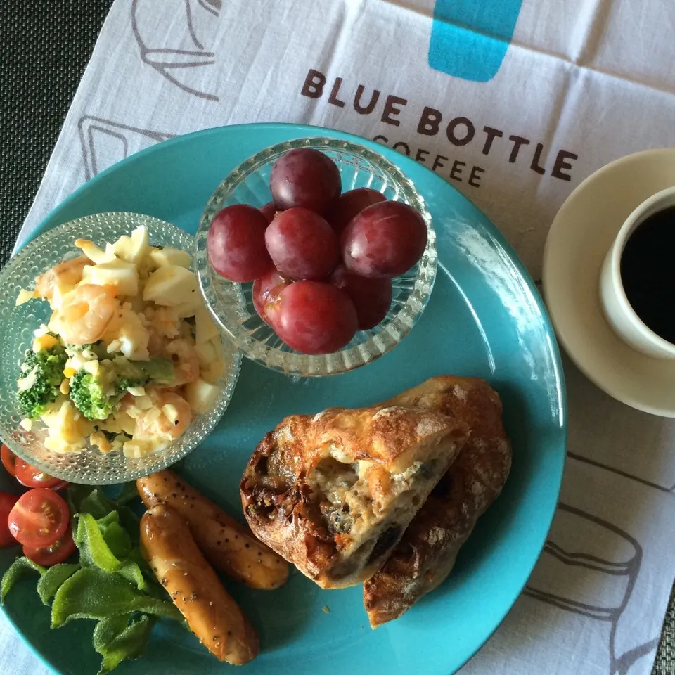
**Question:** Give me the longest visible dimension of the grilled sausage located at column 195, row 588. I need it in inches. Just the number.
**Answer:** 3.2

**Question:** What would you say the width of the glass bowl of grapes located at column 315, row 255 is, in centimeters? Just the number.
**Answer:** 9.7

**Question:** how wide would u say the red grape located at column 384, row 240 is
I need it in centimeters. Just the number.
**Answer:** 2.9

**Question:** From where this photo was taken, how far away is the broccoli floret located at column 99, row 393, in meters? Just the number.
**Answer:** 0.415

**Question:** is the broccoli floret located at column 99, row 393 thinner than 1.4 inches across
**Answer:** yes

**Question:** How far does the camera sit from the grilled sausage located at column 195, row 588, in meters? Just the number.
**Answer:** 0.445

